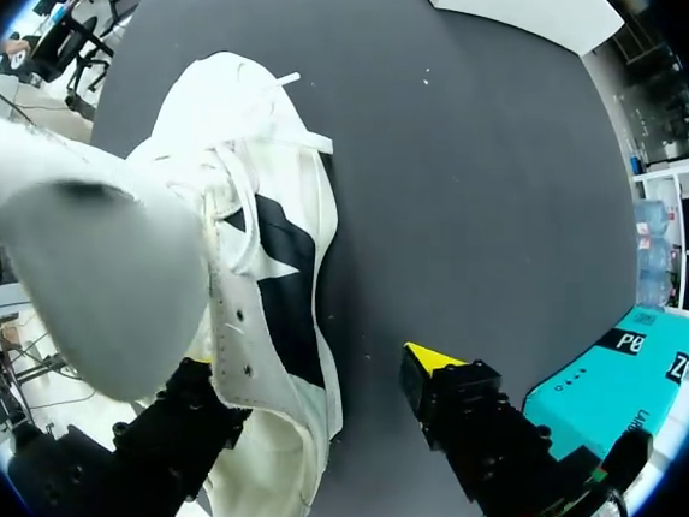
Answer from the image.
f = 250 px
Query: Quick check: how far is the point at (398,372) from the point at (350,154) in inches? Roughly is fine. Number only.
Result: 6
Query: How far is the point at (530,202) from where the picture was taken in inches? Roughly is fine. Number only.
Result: 7
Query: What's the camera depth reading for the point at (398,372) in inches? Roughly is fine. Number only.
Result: 7
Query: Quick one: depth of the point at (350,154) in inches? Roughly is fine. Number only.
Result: 6
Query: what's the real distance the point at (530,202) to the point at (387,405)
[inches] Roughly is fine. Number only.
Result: 8
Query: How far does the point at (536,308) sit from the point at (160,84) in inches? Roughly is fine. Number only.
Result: 16
